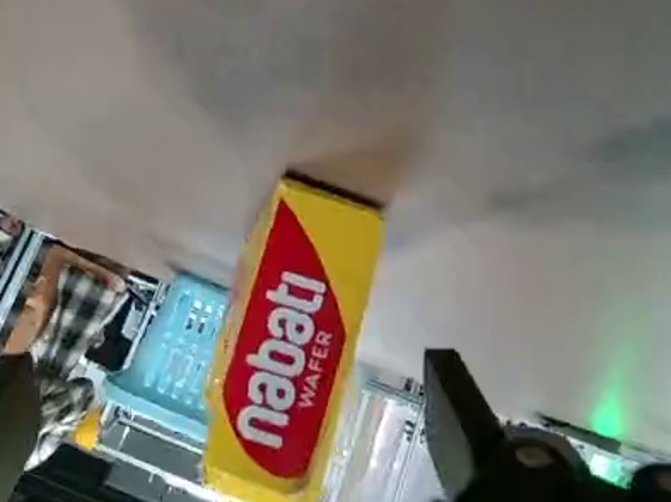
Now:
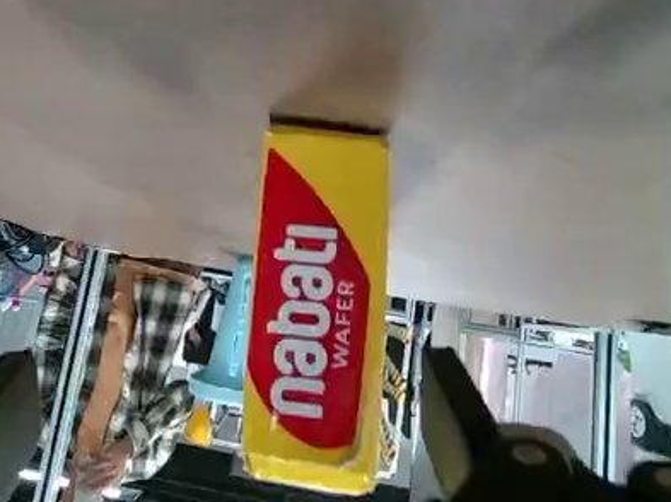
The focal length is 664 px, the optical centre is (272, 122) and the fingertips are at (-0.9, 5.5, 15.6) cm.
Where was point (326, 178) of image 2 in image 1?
[326, 237]
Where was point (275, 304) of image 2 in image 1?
[259, 340]
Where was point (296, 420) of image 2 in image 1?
[257, 446]
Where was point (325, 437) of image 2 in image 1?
[280, 466]
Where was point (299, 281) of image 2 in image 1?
[284, 323]
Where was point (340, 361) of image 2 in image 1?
[306, 401]
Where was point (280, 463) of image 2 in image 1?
[233, 481]
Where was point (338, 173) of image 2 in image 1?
[338, 235]
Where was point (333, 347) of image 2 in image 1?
[302, 388]
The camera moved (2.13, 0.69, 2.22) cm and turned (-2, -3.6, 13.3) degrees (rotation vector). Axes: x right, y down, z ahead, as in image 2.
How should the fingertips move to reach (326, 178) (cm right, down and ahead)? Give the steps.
Match in image 1: (326, 237)
Lens distortion: small
With the camera's turn undone = (326, 237) rotated by (2, 3.6, -13.3) degrees = (390, 194)
Disparity in x = 390 - 326 = 64 px
Pixels from centre = 390 - 272 = 118 px
Depth = (focal length × move right - pixels from centre × move ahead) / disparity = (664 × 2.13 - 118 × 2.22) / 64 = (1414.32 - 261.96) / 64 = 1152.36 / 64 = 18.0 cm
Right of the camera = (x - centre x) × depth / focal length = (326 - 272) × 18.0 / 664 = 1.5 cm
Down from the camera = (y - centre y) × depth / focal length = (178 - 122) × 18.0 / 664 = 1.5 cm
From the fingertips = (right, down, depth) - fingertips = (1.5, 1.5, 18.0) - (-0.9, 5.5, 15.6) = (2.4, -4.0, 2.4) cm
Would closing now pinch that exact spot? no
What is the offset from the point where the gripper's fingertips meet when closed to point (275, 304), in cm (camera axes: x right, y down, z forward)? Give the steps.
Match in image 1: (259, 340)
Lens distortion: small
With the camera's turn undone = (259, 340) rotated by (2, 3.6, -13.3) degrees = (348, 308)
Disparity in x = 348 - 275 = 73 px
Pixels from centre = 348 - 272 = 76 px
Depth = (focal length × move right - pixels from centre × move ahead) / disparity = (664 × 2.13 - 76 × 2.22) / 73 = (1414.32 - 168.72) / 73 = 1245.6 / 73 = 17.1 cm
Right of the camera = (x - centre x) × depth / focal length = (275 - 272) × 17.1 / 664 = 0.1 cm
Down from the camera = (y - centre y) × depth / focal length = (304 - 122) × 17.1 / 664 = 4.7 cm
From the fingertips = (right, down, depth) - fingertips = (0.1, 4.7, 17.1) - (-0.9, 5.5, 15.6) = (1.0, -0.8, 1.5) cm
Would closing now pinch that exact spot? no
